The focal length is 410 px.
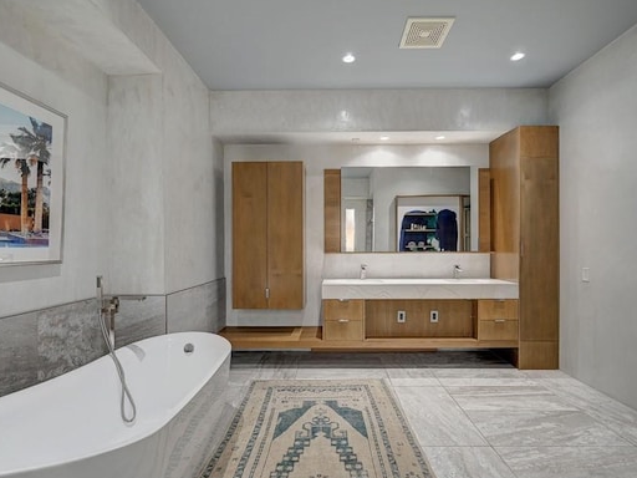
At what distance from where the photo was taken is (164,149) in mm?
3089

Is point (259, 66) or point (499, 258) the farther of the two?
point (499, 258)

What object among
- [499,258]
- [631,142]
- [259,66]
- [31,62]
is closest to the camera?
[31,62]

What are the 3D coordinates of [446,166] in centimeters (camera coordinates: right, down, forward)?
(144, -82, 462)

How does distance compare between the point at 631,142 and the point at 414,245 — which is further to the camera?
the point at 414,245

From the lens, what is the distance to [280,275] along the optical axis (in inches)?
172

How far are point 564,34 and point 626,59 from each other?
49 centimetres

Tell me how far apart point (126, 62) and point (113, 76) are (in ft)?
0.90

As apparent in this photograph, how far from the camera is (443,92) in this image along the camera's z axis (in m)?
4.15

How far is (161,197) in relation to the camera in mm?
3048

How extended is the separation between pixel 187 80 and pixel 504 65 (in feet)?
9.06

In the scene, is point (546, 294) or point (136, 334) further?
point (546, 294)

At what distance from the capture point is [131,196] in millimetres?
3047

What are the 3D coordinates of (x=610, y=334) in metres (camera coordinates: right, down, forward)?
(2.29, 0.75, 3.20)

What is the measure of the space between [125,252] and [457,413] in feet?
8.87

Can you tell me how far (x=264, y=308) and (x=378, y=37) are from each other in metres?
2.77

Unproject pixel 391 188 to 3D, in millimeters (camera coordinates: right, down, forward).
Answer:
(814, -562, 4591)

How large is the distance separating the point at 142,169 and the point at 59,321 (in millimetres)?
1190

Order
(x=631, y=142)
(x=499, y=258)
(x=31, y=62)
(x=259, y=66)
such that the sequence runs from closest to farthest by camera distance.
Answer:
(x=31, y=62), (x=631, y=142), (x=259, y=66), (x=499, y=258)

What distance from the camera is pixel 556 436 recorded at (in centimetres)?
261

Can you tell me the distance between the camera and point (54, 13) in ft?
7.32

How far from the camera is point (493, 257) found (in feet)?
14.9

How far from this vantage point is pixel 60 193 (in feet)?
8.18
